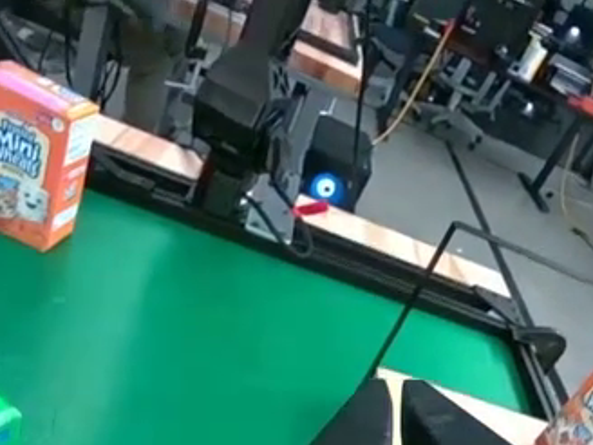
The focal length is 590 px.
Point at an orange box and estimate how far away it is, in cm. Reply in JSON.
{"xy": [35, 122], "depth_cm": 42.6}
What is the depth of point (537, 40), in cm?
357.1
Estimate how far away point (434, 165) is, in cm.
393.0
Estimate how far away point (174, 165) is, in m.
0.685
